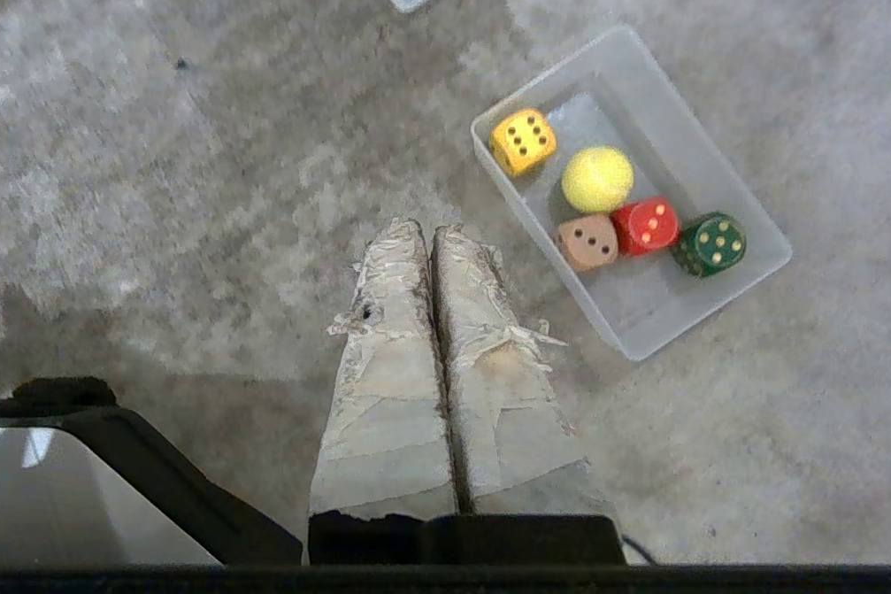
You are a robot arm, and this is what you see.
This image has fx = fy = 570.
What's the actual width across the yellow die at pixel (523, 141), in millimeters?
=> 57 mm
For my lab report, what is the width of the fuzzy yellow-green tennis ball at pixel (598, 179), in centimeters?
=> 6.4 cm
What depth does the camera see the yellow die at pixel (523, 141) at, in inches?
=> 21.4 in
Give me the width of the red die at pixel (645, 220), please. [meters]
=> 0.056 m
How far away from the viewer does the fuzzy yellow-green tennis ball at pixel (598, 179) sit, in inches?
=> 21.0 in
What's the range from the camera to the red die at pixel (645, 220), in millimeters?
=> 535 mm
